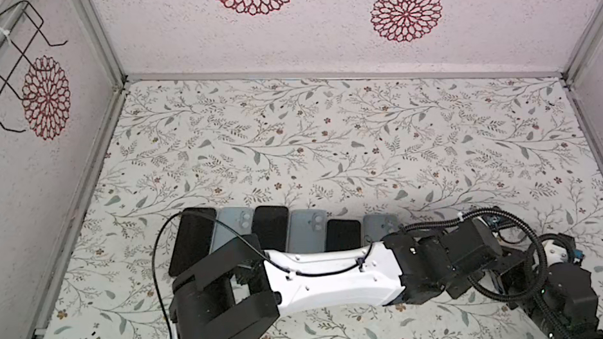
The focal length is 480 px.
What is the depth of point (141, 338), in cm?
83.6
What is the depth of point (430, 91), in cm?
121.1
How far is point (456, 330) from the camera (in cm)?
85.0
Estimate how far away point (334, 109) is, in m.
1.176
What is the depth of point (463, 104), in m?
1.184
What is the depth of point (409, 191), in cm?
102.8
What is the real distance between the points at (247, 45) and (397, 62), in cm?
39.2
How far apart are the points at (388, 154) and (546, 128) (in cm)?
38.7
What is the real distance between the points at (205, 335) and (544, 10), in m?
1.048
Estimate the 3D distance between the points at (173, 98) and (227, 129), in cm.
18.2
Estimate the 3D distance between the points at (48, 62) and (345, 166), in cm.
65.3
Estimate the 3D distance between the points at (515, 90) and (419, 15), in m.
0.313
